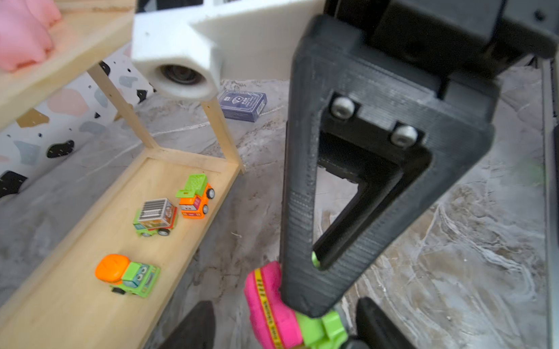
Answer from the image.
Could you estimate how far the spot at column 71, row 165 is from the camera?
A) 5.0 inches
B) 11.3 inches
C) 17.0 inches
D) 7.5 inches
C) 17.0 inches
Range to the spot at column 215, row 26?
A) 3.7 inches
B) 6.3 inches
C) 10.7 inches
A) 3.7 inches
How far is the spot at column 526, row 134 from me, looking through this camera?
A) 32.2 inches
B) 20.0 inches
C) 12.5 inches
C) 12.5 inches
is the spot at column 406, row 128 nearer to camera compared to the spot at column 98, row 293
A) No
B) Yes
B) Yes
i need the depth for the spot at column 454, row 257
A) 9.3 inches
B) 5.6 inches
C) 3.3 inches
A) 9.3 inches
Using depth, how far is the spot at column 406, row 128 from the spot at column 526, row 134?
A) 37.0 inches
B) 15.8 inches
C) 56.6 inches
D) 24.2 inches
B) 15.8 inches
